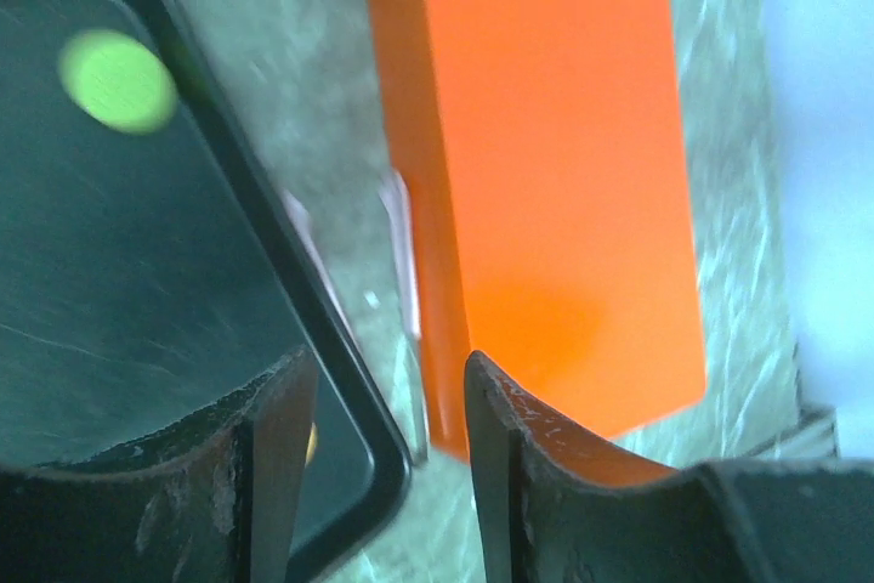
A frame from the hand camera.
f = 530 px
Q1. Tool tip moves 50 mm along its heading. Still short of the black tray at (109, 288) afterwards? Write 1 for yes and 0 for no.
A1. 1

Q2. Is the gripper more to the left than the black tray at (109, 288) is? Write 1 for yes and 0 for no.
A2. 0

